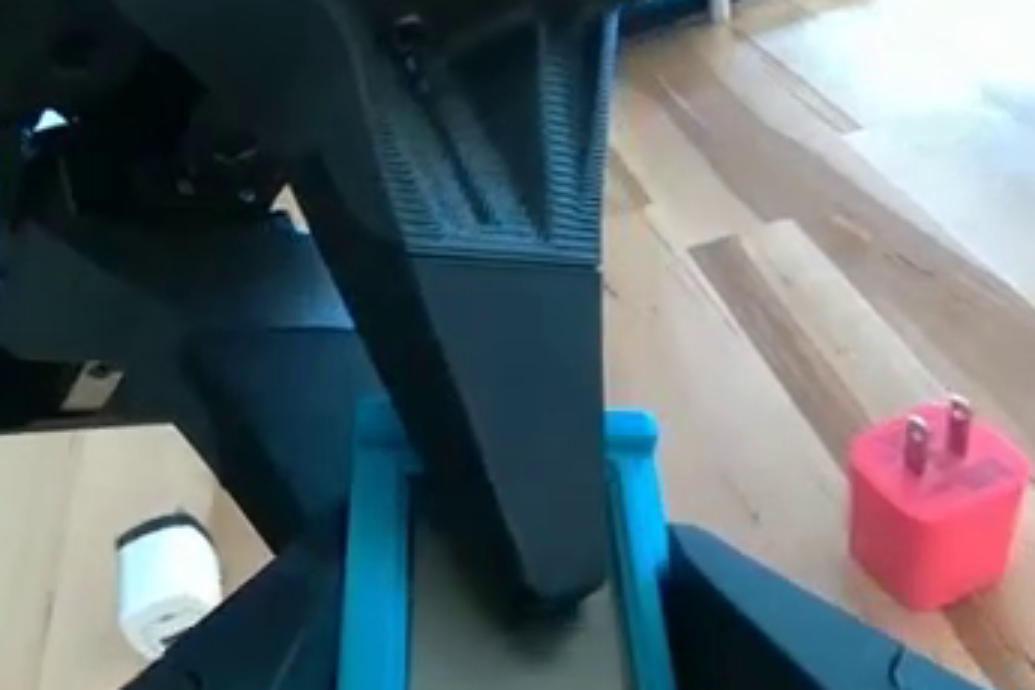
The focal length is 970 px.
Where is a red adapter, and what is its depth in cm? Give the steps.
Position in the image: (934, 487)
Edge pixels: (939, 406), (939, 607)
Apparent size = 607 - 406 = 201 px
Real size ≈ 5.2 cm
Depth = focal length × real size / apparent size = 970 × 5.2 / 201 = 25.1 cm
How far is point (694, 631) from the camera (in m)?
0.089
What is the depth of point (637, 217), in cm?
42.7
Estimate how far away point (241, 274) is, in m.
0.139
